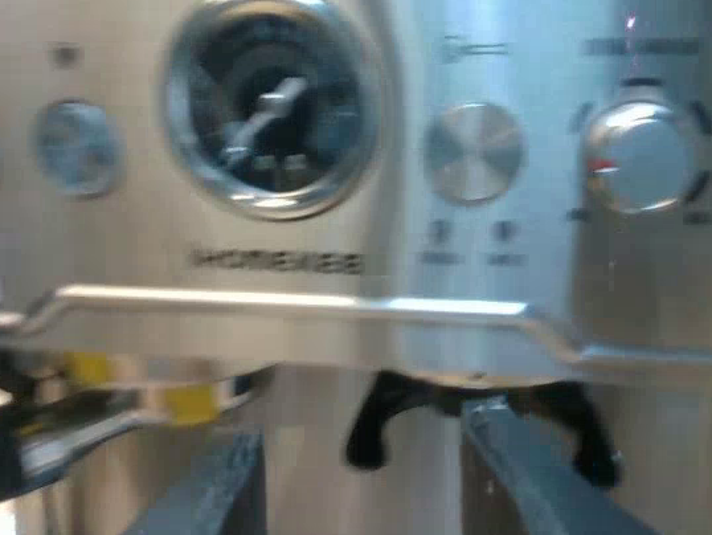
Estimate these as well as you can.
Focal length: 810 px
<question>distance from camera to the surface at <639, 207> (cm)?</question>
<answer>About 16.0 cm</answer>
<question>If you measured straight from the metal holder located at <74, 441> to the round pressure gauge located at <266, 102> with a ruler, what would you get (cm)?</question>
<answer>About 10.9 cm</answer>
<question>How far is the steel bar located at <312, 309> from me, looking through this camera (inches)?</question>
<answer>About 7.1 in</answer>
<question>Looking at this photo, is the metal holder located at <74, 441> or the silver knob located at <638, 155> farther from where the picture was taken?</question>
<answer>The metal holder</answer>
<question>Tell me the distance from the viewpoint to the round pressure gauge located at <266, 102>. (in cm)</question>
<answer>About 17.3 cm</answer>
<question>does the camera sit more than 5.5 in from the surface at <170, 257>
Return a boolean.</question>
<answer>True</answer>
